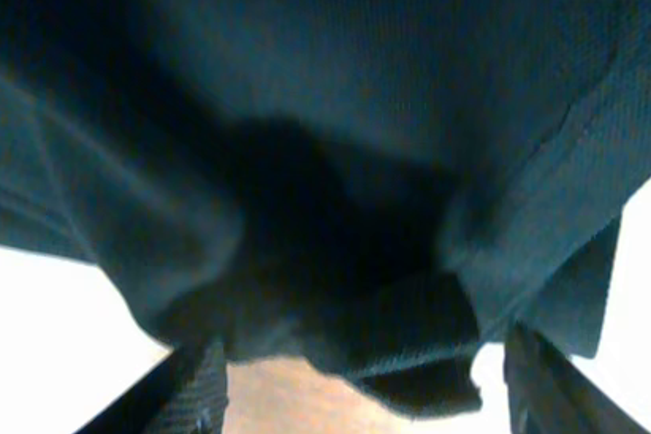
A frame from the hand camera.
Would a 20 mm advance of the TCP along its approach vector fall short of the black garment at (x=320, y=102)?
Yes
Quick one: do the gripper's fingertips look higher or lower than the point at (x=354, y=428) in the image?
Higher
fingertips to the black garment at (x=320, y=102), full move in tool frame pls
6 mm left, 38 mm up and 37 mm forward
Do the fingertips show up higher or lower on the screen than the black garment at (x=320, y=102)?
Lower
